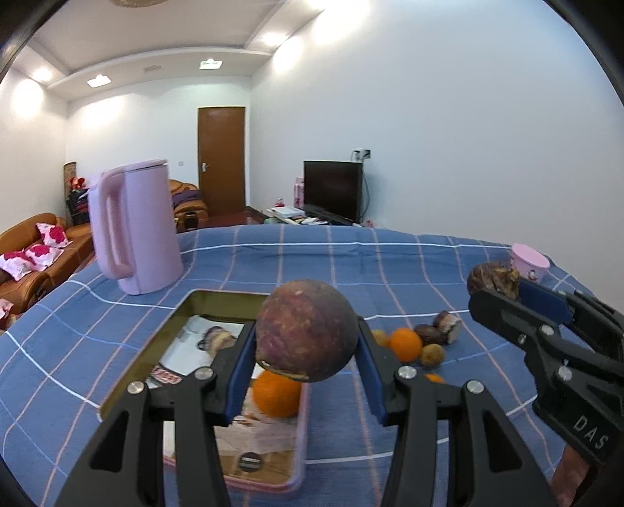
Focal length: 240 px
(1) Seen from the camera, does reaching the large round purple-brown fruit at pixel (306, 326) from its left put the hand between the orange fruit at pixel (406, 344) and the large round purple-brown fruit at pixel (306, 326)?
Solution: no
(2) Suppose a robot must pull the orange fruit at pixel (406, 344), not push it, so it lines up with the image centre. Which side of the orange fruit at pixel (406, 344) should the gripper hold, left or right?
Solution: left
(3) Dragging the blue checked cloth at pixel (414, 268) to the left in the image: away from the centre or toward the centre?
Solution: toward the centre
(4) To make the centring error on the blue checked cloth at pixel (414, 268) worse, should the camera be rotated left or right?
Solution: left
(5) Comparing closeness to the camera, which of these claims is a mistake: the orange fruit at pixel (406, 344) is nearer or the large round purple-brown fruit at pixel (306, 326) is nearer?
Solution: the orange fruit is nearer
